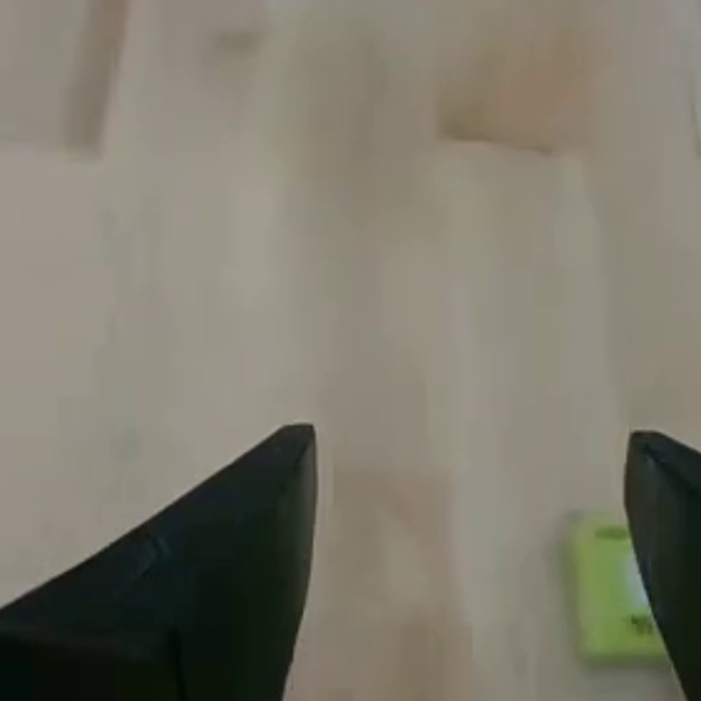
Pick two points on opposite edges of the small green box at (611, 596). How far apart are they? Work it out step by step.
Actual size ≈ 3.1 cm
Edge pixels: (598, 515), (623, 664)
Apparent size = sqrt((623 - 598)^2 + (664 - 515)^2) = 151 px
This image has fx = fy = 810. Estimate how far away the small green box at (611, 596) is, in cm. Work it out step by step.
Distance = focal length * actual size / apparent size = 810 * 3.1 / 151 = 16.6 cm
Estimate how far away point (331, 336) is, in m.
0.192
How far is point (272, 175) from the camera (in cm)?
21.1
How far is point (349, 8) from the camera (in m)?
0.241
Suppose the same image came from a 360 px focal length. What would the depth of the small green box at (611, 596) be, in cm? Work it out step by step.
Distance = focal length * actual size / apparent size = 360 * 3.1 / 151 = 7.4 cm
